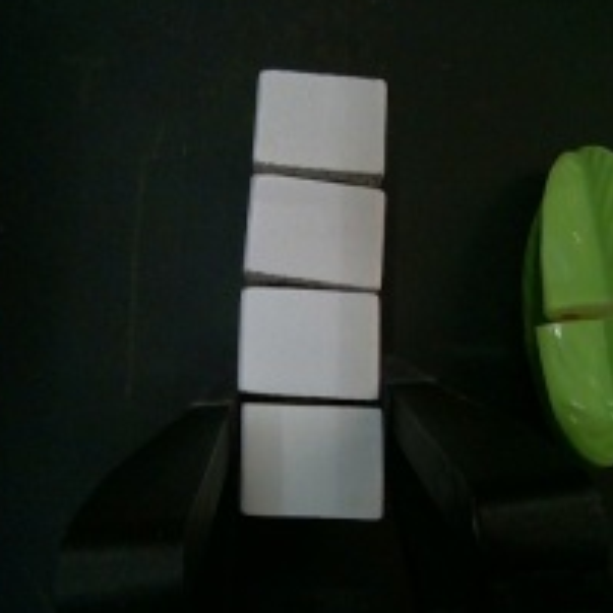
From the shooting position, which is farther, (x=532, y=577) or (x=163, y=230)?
(x=163, y=230)

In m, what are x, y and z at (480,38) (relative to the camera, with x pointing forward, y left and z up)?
(0.159, -0.058, 0.067)

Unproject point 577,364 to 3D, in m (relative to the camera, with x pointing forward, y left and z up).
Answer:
(0.121, -0.069, -0.011)

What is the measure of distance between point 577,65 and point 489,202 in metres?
0.048

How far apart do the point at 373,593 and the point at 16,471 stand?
110mm

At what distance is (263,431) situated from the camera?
0.115 m

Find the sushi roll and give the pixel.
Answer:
(318, 294)

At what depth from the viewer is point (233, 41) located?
0.155 m

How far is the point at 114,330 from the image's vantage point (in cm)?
14.5

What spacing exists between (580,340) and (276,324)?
77mm

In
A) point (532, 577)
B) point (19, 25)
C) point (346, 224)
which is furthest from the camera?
point (19, 25)

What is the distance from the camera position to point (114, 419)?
0.143m

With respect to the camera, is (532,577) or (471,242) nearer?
(532,577)

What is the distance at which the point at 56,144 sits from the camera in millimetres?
149

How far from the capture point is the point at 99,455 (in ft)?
0.465

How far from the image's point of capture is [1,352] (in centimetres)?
14.3

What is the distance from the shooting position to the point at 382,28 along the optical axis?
158mm
